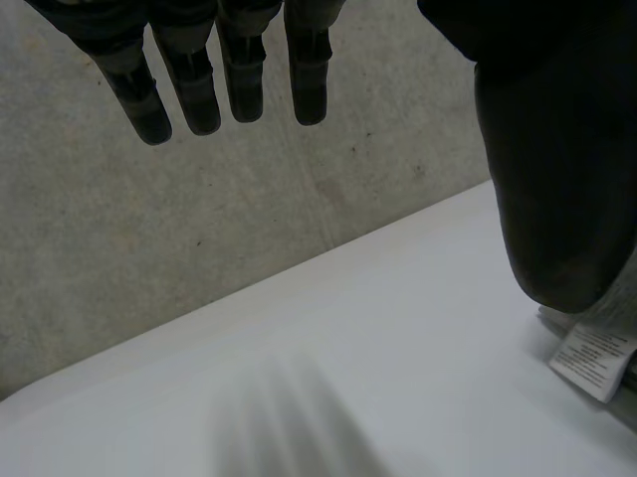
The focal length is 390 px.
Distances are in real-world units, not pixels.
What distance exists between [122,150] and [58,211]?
0.418ft

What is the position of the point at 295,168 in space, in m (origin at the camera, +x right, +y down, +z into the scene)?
(-0.042, -0.128, 0.679)

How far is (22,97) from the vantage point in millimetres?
534

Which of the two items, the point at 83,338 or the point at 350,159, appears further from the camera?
the point at 350,159

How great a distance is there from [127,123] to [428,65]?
1.803 feet

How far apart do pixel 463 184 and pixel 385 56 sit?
11.67 inches

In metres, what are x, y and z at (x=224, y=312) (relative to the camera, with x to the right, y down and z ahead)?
(-0.145, 0.108, 0.598)

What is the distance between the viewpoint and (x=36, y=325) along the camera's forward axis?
1.872 ft

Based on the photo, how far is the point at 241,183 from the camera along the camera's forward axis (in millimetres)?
650

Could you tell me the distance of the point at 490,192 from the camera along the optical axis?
723mm

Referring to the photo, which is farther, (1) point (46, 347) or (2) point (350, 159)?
(2) point (350, 159)

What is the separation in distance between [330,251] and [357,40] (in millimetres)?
383

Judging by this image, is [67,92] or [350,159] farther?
[350,159]

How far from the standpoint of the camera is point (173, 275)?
24.72 inches

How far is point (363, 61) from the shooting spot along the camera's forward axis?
2.303ft

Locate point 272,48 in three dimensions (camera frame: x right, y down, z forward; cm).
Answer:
(-7.8, -32.2, 64.6)

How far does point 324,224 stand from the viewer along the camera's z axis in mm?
708

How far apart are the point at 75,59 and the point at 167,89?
0.125 meters

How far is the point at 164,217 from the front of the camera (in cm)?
61.5

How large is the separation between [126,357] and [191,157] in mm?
313

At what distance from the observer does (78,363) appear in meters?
0.594
